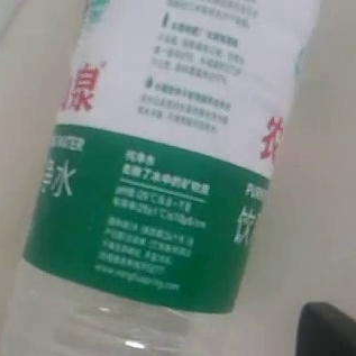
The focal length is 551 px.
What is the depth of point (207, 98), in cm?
12.4
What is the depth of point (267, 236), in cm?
18.5
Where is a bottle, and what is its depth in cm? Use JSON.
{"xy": [152, 215], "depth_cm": 12.5}
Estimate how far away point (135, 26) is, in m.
0.126
